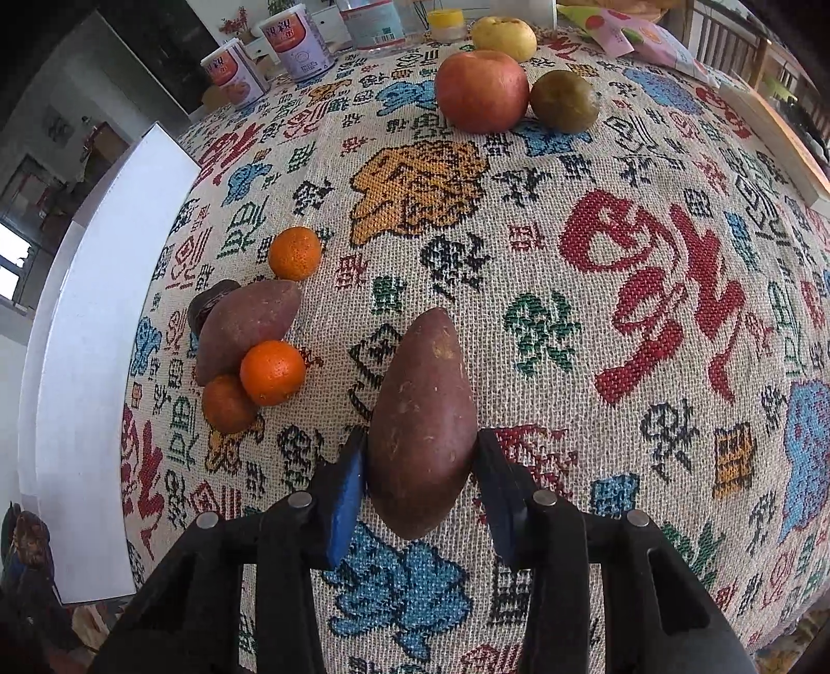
direct distance the reddish-brown sweet potato at x=425, y=424–the fruit at x=272, y=370 - 0.076 meters.
larger camera distance the reddish-brown sweet potato at x=425, y=424 or the fruit at x=272, y=370 - The fruit.
the reddish-brown sweet potato at x=425, y=424 width across - 0.037 meters.
